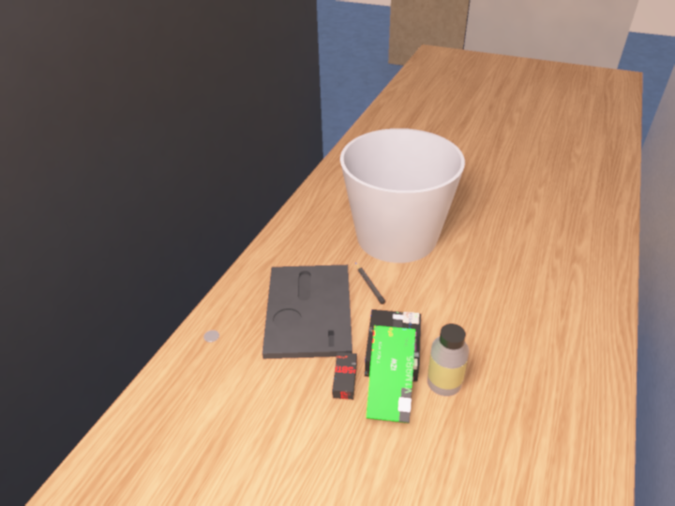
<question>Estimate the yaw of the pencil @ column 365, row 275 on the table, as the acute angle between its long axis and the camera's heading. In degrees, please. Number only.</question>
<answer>22</answer>
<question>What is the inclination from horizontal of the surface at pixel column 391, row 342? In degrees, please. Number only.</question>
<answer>28</answer>
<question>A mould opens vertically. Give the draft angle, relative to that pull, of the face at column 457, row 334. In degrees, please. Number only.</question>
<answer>90</answer>
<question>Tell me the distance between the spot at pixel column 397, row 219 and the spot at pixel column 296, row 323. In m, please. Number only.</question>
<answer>0.21</answer>
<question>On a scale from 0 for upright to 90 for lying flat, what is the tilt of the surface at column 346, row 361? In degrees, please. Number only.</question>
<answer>90</answer>
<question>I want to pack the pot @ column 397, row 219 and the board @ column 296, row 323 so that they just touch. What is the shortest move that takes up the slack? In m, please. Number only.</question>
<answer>0.05</answer>
